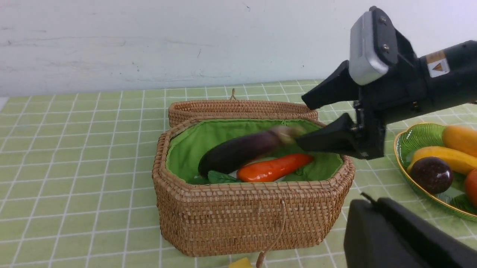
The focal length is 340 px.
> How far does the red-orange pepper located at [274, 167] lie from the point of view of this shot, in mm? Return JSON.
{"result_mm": 512}
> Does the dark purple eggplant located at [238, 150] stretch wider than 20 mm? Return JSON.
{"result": true}
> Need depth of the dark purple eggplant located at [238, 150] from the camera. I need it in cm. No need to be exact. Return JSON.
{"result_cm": 49}
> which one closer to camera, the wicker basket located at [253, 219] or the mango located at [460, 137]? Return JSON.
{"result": "wicker basket"}
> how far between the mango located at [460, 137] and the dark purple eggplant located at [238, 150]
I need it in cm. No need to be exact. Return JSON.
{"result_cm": 43}
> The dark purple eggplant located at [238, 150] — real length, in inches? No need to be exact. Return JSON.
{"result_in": 6}
